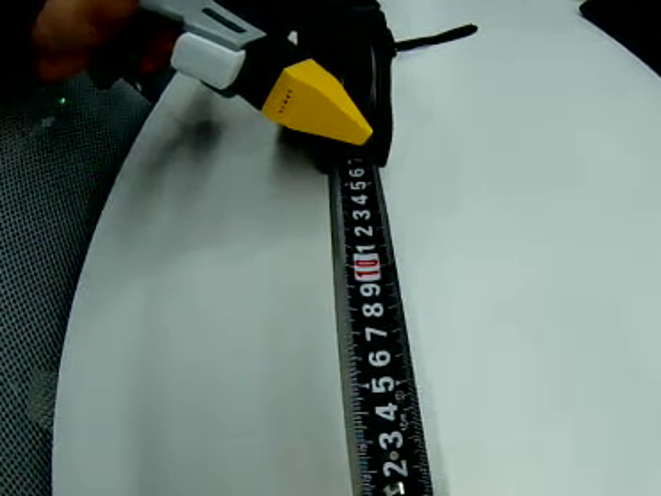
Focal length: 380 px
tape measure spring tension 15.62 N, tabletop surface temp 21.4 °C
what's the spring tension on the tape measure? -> 15.62 N
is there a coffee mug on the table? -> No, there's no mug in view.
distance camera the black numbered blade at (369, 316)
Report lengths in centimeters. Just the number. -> 12.5
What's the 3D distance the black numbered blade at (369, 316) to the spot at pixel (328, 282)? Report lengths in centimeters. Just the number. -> 4.0
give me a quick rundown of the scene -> A black tape measure is pulled out across a white, curved-edge tabletop, running toward the camera. A grey and white tool with a yellow pointed tip reaches in from the upper left, near where the tape comes out. There's dark mesh-textured material beyond the table's left edge.
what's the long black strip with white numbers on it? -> a tape measure blade
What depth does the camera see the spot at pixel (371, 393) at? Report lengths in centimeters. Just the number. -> 11.1
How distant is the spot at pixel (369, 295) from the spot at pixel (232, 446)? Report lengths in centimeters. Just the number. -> 8.0
